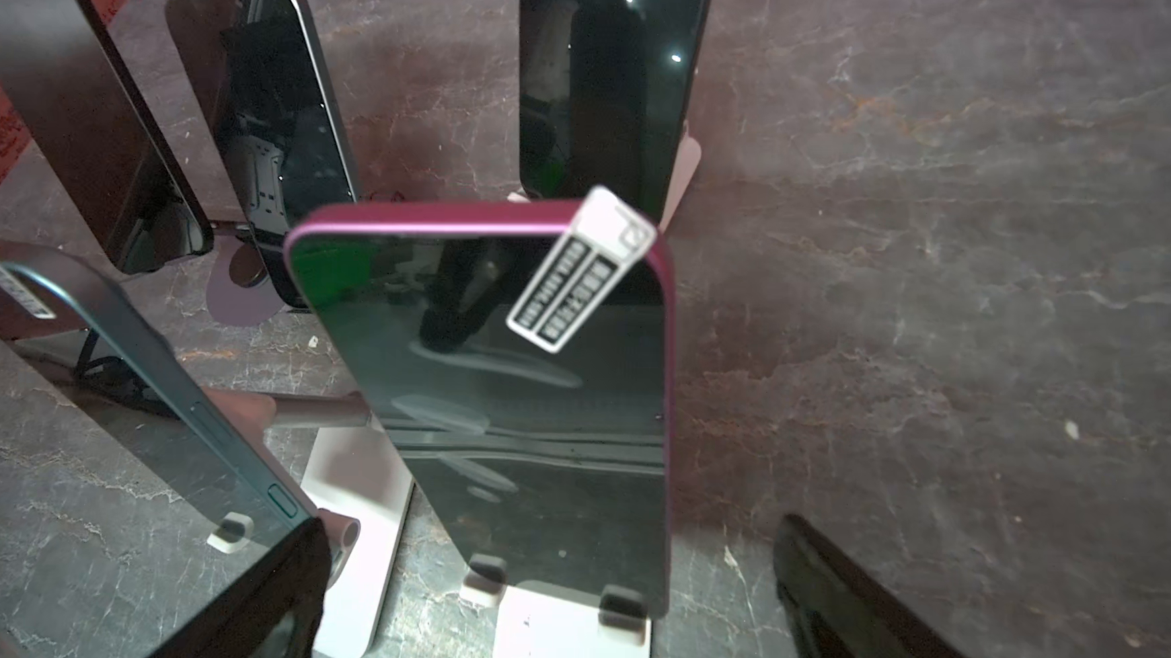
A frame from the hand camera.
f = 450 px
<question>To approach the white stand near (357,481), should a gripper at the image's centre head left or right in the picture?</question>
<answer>left</answer>
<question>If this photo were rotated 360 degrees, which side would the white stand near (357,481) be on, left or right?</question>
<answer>left</answer>
